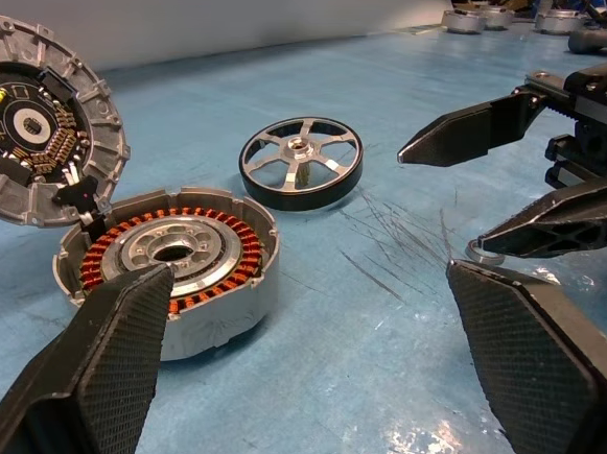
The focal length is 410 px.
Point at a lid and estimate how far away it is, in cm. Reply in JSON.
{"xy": [32, 124], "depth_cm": 18.3}
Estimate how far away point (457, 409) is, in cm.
15.1
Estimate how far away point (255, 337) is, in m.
0.180
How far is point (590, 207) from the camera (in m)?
0.146
